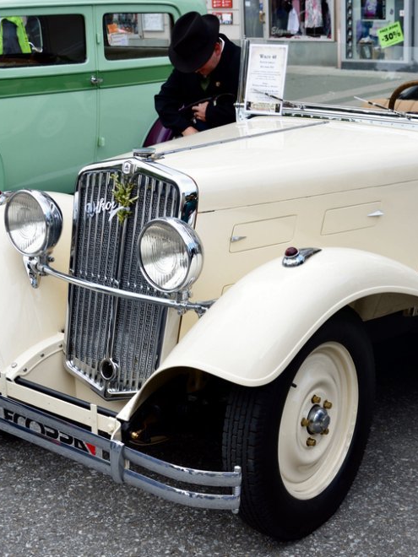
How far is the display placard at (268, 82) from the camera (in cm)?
414.1
